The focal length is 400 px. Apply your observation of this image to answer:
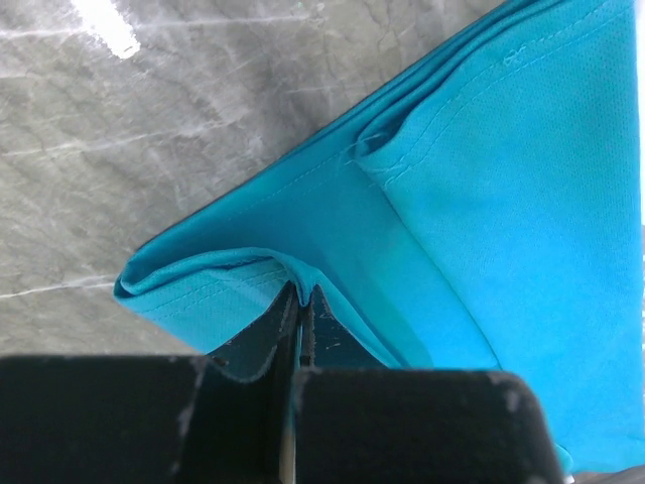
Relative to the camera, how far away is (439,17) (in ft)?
0.453

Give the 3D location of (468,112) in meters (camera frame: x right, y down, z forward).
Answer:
(0.058, -0.052, 0.155)

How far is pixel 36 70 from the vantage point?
126 millimetres

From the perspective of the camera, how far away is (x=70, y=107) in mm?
135

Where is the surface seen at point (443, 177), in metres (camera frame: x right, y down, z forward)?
(0.053, -0.029, 0.171)

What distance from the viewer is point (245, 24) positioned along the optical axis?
12.9 centimetres

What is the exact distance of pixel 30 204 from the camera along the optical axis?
0.154m

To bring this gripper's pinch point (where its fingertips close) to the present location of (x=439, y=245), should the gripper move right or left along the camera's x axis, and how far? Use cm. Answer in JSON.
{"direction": "right", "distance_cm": 6.5}

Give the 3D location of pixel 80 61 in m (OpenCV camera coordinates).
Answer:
(-0.078, -0.060, 0.127)

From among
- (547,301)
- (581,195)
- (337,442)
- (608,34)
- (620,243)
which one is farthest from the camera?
(547,301)

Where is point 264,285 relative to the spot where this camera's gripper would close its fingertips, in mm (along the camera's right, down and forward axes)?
(-21, 2, 39)

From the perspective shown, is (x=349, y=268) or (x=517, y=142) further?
(x=349, y=268)

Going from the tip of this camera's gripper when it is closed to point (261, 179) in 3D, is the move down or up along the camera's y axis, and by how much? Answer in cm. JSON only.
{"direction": "up", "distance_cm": 4.4}

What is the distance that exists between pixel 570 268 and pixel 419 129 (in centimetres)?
13.9

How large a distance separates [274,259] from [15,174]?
0.339 feet

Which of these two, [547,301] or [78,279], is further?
[547,301]

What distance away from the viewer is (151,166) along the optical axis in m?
0.153

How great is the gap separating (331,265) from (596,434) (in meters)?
0.384

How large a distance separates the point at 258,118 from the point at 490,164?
0.101 meters

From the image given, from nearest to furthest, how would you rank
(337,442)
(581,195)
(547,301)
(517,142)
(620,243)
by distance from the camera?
(337,442), (517,142), (581,195), (620,243), (547,301)

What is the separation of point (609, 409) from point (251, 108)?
418mm

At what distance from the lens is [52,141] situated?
0.462ft

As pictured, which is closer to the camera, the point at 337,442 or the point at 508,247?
the point at 337,442

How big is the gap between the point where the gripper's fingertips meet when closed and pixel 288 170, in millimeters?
50

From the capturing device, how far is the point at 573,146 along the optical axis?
6.68 inches

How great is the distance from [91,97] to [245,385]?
134 mm

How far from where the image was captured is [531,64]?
0.145 meters
